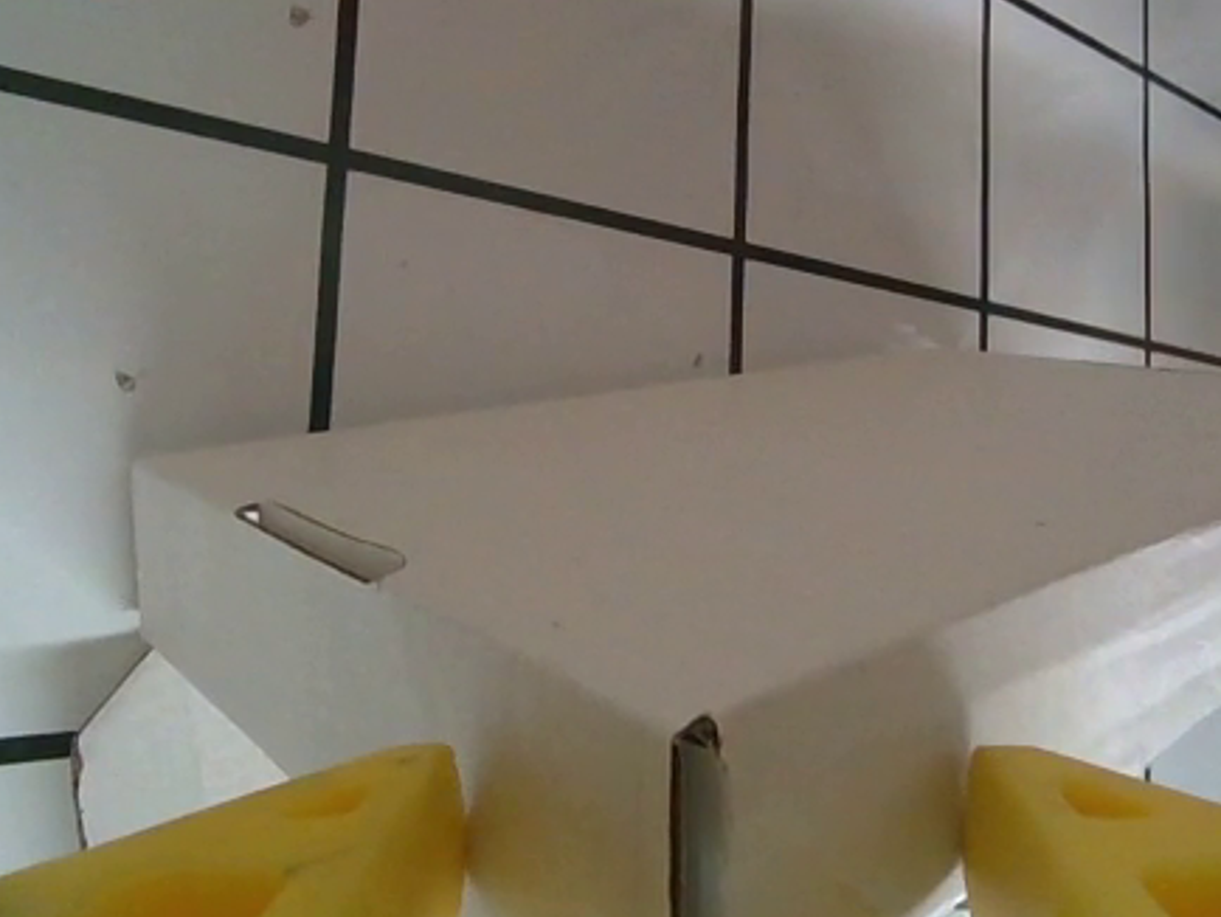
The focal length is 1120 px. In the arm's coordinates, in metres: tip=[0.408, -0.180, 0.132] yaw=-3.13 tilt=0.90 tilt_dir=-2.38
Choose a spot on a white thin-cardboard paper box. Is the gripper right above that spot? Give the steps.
White thin-cardboard paper box: pixel (713, 625)
Where the gripper would land: (709, 796)
Gap right in the image ≈ -0.001 m
Gap up in the image ≈ 0.014 m
Image right, in the arm's axes = (cos(yaw), sin(yaw)) = (cos(-3.13), sin(-3.13)) = (-1.000, -0.012)
Image up, in the arm's axes = (-sin(yaw), cos(yaw)) = (0.012, -1.000)
Move = gap right × image right + gap up × image up = -0.001 × (-1.000, -0.012) + 0.014 × (0.012, -1.000) = (0.001, -0.014) m
Goal = tip + move = (0.408, -0.180) + (0.001, -0.014) = (0.409, -0.194) m
Distance to move = √(0.001² + (-0.014)²) = 0.014 m
Lined up (within 0.02 m)? 0.014 < 0.02, so yes
